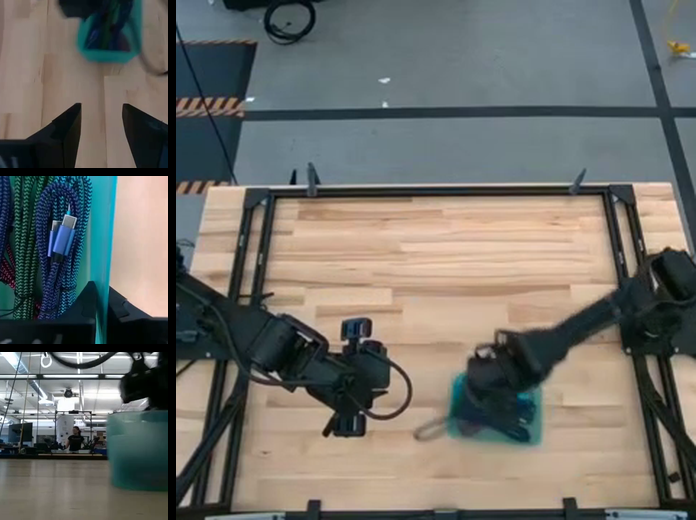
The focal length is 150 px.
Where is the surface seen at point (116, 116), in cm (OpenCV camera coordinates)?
(7.0, 7.0, 32.0)

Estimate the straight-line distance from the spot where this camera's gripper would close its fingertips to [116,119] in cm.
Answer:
22.4

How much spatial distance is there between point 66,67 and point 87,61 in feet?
0.169

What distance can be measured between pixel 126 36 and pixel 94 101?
0.574 ft

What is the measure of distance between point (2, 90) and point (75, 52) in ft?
0.628

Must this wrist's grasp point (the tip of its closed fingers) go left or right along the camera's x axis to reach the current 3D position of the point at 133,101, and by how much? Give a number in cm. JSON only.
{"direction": "right", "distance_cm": 9.4}

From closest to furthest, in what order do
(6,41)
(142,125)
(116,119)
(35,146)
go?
(35,146) < (142,125) < (116,119) < (6,41)

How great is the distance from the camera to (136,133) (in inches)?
3.17

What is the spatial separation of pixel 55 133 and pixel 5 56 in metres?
0.368

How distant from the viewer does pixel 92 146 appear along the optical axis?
310mm

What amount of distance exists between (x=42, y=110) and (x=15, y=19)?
0.246 metres

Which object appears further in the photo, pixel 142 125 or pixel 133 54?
pixel 133 54

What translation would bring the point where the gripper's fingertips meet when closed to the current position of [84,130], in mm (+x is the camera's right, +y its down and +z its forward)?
(-14, 78, 210)

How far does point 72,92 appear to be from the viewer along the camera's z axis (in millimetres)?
339

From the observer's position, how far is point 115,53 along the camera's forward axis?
35.2 centimetres

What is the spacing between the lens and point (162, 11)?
368 mm

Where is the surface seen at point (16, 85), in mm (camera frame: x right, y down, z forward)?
(-155, 3, 353)

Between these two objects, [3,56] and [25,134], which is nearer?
[25,134]

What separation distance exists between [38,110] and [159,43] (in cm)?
31.8

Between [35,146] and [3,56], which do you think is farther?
[3,56]

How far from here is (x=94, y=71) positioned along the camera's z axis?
346 millimetres

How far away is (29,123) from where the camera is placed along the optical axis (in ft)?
1.085

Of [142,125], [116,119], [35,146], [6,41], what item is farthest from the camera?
[6,41]

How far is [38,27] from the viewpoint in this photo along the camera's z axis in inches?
15.11

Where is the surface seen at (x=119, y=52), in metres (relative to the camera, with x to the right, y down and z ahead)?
(0.084, -0.075, 0.352)

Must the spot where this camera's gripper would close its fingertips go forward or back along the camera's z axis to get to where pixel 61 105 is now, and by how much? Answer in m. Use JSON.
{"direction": "forward", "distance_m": 0.226}

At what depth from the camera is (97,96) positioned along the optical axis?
0.333 m
